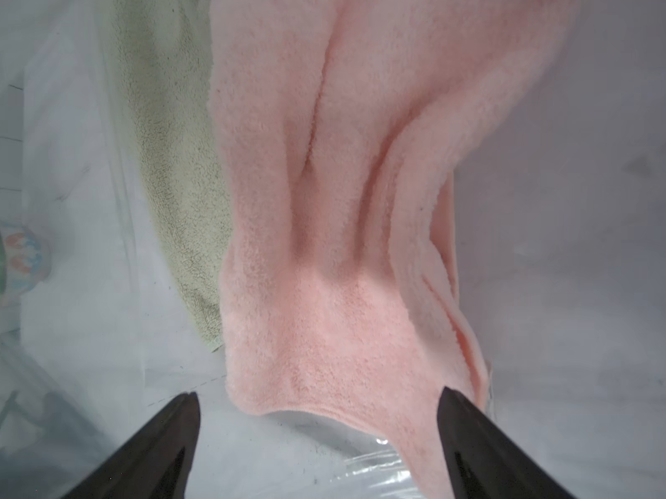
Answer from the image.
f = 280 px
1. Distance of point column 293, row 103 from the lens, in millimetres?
139 millimetres
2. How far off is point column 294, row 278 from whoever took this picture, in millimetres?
171 millimetres
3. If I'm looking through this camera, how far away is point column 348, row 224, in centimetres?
15.8 centimetres
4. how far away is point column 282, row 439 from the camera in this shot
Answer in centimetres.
22.1 centimetres
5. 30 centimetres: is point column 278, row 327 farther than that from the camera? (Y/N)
N
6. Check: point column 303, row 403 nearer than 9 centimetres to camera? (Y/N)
N
